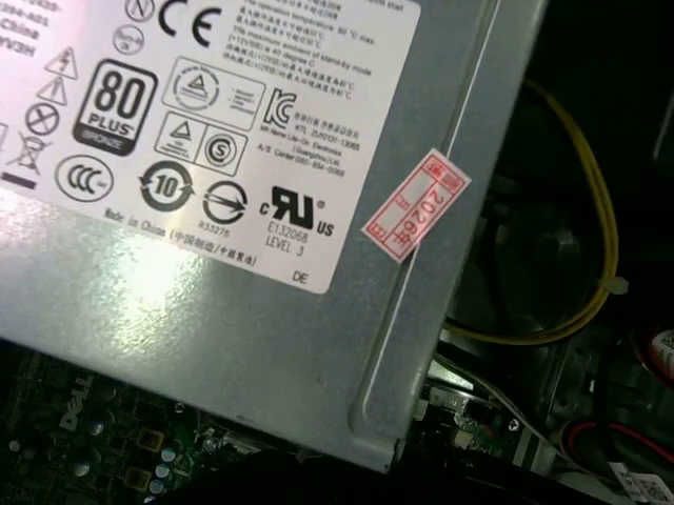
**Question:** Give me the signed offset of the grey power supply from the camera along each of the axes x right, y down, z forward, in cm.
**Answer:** (-1.0, 1.2, 5.5)

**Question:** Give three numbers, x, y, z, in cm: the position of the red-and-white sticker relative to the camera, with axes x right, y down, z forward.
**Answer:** (1.1, -0.7, 5.6)

